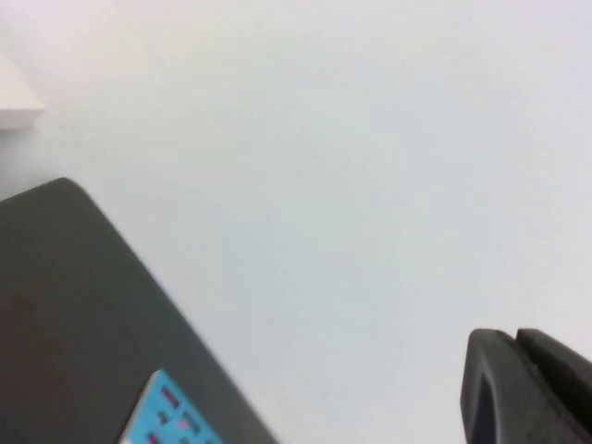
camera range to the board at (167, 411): 51.4 centimeters
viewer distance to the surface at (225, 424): 60.6 centimeters
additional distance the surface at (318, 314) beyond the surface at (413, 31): 10.1 centimeters
